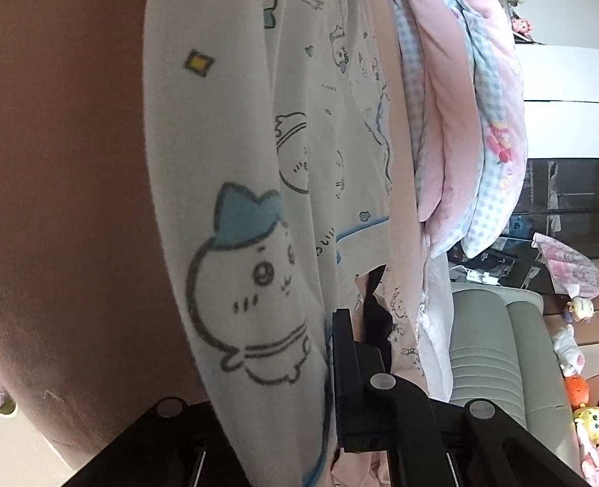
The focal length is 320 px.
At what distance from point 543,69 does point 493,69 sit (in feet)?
4.630

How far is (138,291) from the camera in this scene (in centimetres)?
7.5

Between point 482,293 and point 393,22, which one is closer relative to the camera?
point 393,22

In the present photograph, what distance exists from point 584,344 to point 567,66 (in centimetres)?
170.6

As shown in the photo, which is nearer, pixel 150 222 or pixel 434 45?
pixel 150 222

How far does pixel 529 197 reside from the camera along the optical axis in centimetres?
180.6

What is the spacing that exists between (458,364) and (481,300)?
0.492m

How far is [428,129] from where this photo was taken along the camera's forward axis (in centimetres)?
72.4

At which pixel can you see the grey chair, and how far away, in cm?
(496, 339), 109.7 cm

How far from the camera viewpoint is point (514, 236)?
190.7cm

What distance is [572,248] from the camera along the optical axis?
1623mm

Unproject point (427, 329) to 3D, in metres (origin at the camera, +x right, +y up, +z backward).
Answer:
(0.329, -0.227, -0.763)

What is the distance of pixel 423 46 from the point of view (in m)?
0.667

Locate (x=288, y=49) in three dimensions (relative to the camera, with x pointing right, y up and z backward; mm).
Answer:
(-6, 83, -118)

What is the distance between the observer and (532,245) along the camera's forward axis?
6.022ft

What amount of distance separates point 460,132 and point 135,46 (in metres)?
0.772

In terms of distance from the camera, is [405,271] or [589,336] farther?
[589,336]

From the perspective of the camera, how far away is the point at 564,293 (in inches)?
51.12
